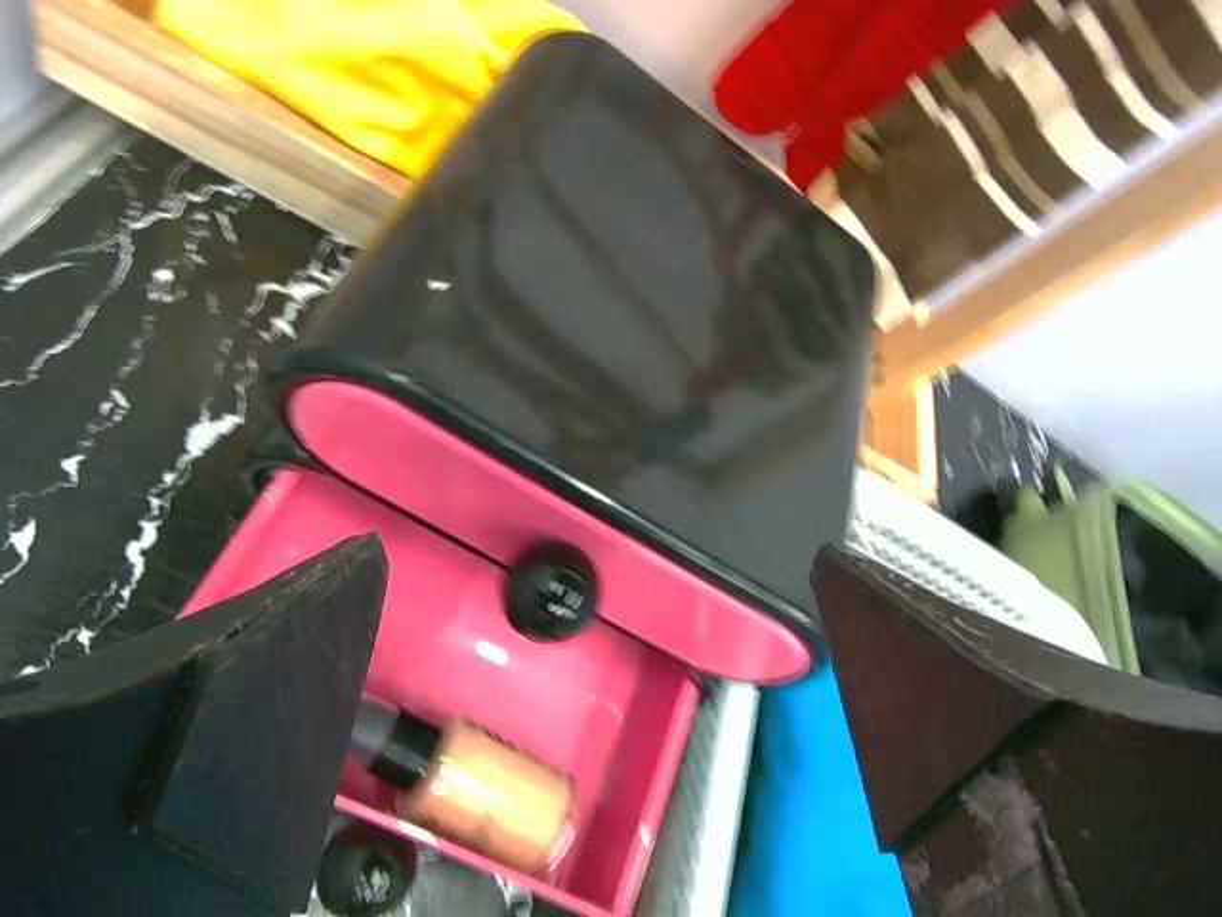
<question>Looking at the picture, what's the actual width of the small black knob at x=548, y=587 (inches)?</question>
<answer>1.0 in</answer>
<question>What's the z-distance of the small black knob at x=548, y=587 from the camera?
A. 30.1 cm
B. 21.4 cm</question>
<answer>B</answer>
